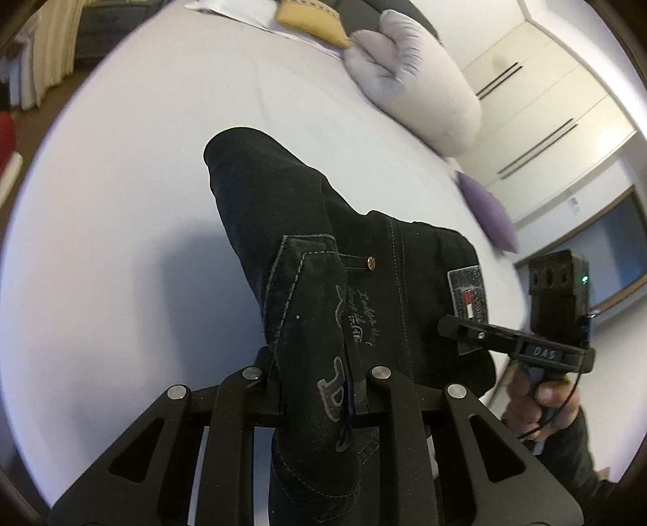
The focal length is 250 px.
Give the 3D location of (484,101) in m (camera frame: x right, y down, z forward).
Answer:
(2.017, -1.937, 2.028)

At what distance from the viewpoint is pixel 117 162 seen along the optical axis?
221mm

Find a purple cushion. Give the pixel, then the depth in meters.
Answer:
[489,211], 0.882 meters

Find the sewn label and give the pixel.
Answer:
(464, 291)

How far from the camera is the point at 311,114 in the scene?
20.81 inches

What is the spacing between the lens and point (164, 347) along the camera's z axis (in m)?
0.189

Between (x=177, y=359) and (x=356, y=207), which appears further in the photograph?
(x=356, y=207)

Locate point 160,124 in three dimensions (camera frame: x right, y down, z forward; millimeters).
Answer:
(-233, -207, 279)

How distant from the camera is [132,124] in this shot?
249mm

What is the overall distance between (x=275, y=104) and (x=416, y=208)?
17.08 inches

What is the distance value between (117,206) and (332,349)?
10.79 inches

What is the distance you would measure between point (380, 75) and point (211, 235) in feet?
3.410

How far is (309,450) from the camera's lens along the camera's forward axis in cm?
6.5

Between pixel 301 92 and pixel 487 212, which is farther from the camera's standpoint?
pixel 487 212

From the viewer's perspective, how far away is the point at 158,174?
0.825 feet

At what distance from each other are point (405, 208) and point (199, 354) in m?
0.539

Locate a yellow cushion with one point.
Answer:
(311, 20)

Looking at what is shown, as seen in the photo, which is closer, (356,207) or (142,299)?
(142,299)

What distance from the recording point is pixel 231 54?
1.583 ft

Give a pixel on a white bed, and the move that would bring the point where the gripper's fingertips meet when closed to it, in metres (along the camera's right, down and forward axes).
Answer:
(141, 161), offset (-0.222, -0.163, 0.112)

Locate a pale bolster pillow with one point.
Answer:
(416, 81)

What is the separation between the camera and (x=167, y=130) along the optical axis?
0.926 feet
